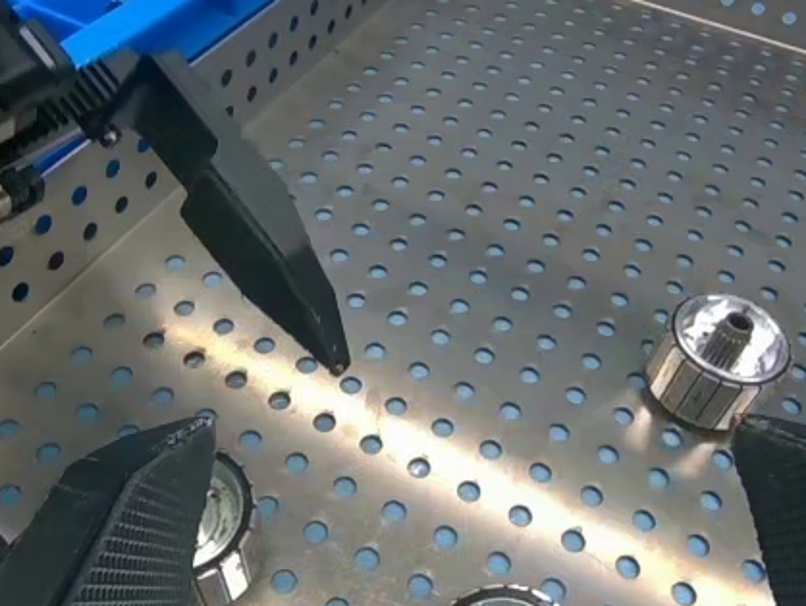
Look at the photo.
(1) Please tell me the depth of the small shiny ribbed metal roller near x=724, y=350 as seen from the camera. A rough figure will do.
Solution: The range from the camera to the small shiny ribbed metal roller near x=724, y=350 is 10 inches.
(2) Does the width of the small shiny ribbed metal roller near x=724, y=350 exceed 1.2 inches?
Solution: yes
